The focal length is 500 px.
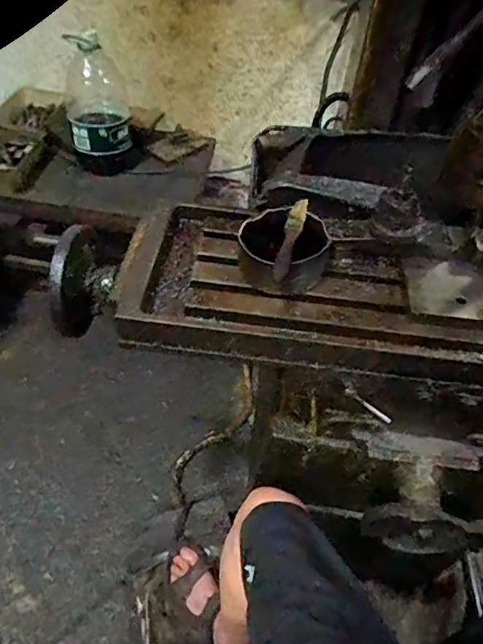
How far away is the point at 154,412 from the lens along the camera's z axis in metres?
1.46

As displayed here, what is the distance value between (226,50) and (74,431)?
1.28 metres

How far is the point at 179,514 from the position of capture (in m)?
1.12

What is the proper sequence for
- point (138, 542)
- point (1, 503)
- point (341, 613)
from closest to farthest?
point (341, 613) → point (138, 542) → point (1, 503)

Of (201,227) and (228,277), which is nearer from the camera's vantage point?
(228,277)

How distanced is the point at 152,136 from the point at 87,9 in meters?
0.49

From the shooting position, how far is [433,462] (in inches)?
26.47

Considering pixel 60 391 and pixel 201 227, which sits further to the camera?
pixel 60 391

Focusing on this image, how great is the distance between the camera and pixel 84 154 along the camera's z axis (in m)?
1.45

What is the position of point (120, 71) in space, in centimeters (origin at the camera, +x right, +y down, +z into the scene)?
(-43.1, -89.6, 177.6)

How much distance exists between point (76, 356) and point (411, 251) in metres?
1.27

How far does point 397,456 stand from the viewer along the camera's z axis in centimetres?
67.5

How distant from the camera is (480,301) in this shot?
60.7 centimetres

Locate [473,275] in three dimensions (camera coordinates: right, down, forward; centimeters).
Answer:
(29.8, -6.0, 63.8)

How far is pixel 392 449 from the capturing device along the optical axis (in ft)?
2.22

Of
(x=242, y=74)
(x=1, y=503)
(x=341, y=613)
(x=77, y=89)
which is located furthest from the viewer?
(x=242, y=74)

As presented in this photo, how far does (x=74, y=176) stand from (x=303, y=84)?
80.9cm

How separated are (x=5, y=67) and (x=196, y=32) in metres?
0.80

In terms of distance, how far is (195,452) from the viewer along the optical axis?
140.4 centimetres

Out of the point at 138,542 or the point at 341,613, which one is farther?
the point at 138,542

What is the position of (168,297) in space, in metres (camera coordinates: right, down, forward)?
(-0.094, -0.031, 0.635)

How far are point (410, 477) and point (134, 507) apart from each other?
86.8 centimetres

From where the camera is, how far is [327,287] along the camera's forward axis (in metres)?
0.63
